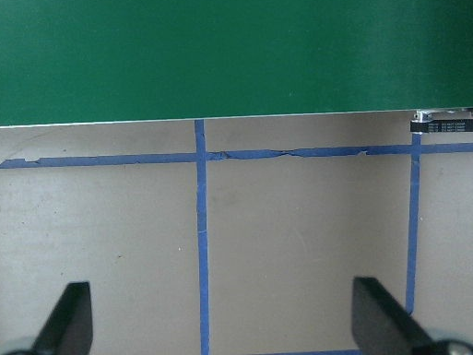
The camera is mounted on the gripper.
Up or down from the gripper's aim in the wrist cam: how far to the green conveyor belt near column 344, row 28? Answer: I'd say 12.7 centimeters up.
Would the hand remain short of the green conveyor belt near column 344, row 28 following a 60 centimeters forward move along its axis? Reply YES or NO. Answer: NO
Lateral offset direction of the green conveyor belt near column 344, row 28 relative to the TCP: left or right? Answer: The green conveyor belt near column 344, row 28? right.
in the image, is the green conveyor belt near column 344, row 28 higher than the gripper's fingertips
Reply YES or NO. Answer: YES.
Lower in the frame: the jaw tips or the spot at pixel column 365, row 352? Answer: In the frame, the spot at pixel column 365, row 352 appears lower than the jaw tips.
